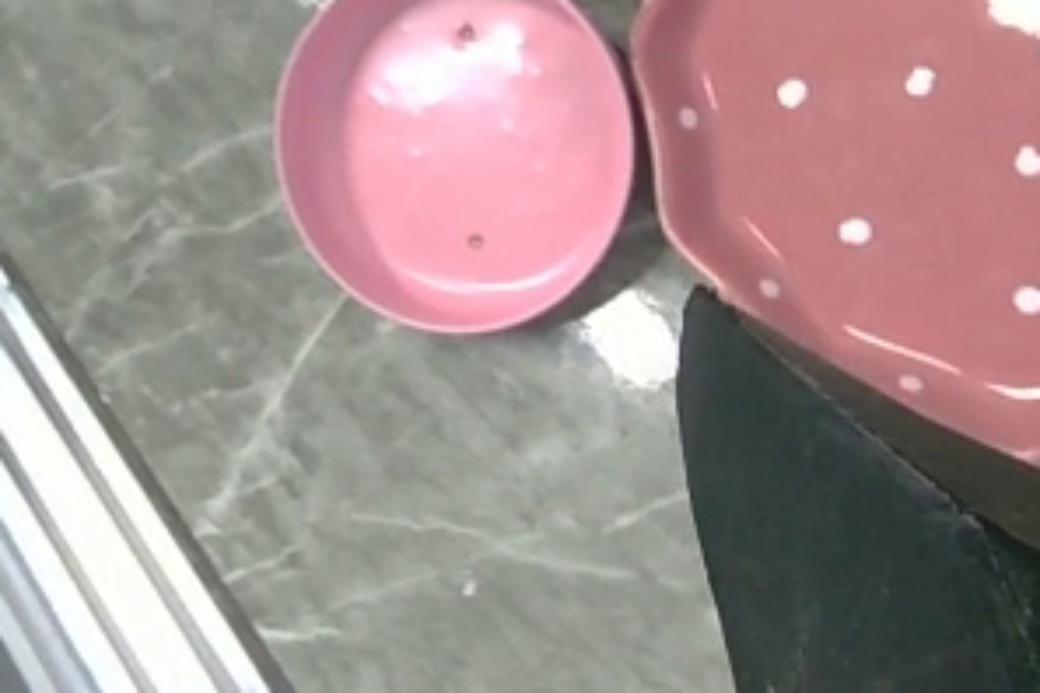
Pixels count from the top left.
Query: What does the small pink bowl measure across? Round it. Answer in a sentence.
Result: The real width of the small pink bowl is roughly 11 centimeters.
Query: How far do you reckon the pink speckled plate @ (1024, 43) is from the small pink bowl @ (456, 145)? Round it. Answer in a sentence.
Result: Taking depth into account, the pink speckled plate @ (1024, 43) and the small pink bowl @ (456, 145) are 16 centimeters apart.
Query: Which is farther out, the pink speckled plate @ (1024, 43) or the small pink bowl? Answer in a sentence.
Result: Between the pink speckled plate @ (1024, 43) and the small pink bowl, the greater distance from the camera belongs to the small pink bowl.
